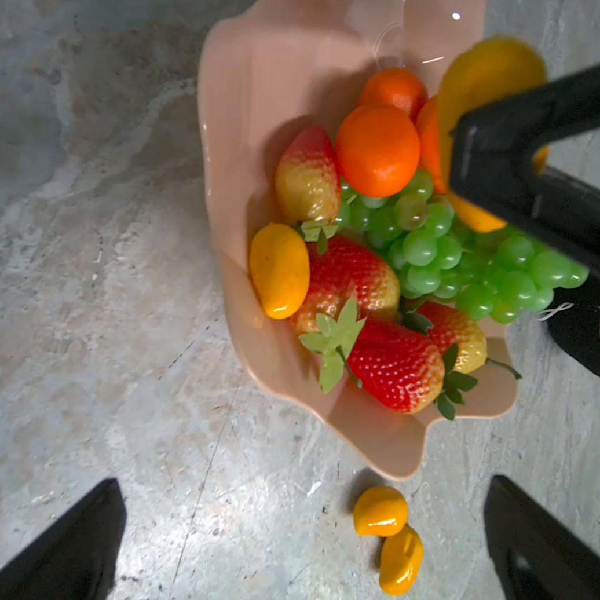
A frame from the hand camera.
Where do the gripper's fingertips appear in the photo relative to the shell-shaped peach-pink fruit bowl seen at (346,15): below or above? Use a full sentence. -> The gripper's fingertips appear below the shell-shaped peach-pink fruit bowl seen at (346,15) in the photo.
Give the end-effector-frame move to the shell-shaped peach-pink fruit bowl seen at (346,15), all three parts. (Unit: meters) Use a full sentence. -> The hand-frame displacement from the fingertips to the shell-shaped peach-pink fruit bowl is 0.021m right, 0.107m up and 0.173m forward.
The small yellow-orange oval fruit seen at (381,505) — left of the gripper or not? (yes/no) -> No.
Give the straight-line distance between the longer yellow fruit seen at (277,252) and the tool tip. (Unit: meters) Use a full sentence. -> Measured from the fingertips, the longer yellow fruit seen at (277,252) is 0.091m away.
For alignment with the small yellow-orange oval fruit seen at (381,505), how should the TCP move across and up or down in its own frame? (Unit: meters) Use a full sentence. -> To line the gripper up with the small yellow-orange oval fruit seen at (381,505) in its own frame, it should move 0.047m right and 0.143m down.
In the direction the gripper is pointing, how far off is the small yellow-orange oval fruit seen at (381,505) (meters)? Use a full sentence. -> Along the tool axis, the small yellow-orange oval fruit seen at (381,505) sits beyond the tool tip by 0.093m.
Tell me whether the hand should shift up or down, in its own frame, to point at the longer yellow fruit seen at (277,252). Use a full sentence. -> For pointing at the longer yellow fruit seen at (277,252), the required vertical shift in gripper coordinates is up.
